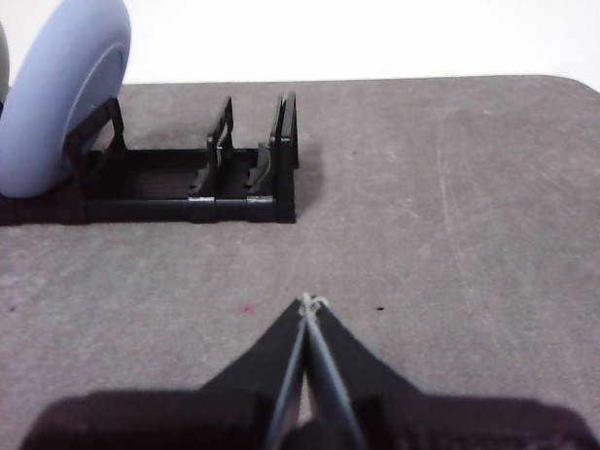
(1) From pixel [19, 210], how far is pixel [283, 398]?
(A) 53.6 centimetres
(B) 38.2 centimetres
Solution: B
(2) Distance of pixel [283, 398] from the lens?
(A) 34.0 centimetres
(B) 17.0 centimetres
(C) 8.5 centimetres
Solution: C
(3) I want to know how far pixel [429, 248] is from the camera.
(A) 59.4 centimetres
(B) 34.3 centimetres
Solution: B
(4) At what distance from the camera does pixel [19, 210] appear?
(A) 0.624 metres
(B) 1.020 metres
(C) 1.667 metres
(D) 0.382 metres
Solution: D
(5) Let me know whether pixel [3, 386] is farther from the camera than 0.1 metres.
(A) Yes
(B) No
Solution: A
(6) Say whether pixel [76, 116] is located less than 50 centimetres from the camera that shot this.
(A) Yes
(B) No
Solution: A
